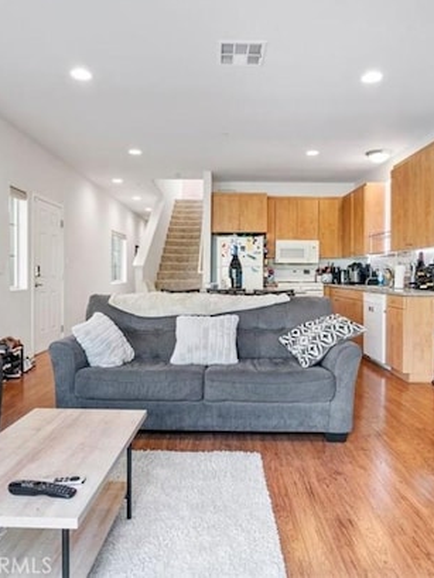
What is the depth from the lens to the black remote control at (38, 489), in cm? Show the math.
Opposite edges: (7, 486), (76, 491)
Actual size across the view ≈ 21.4 cm
Size in the image = √((76 - 7)² + (491 - 486)²) = 69 px
Focal length ≈ 440 px
Depth = focal length · actual size / size in the image = 440 · 21.4 / 69 = 136.5 cm
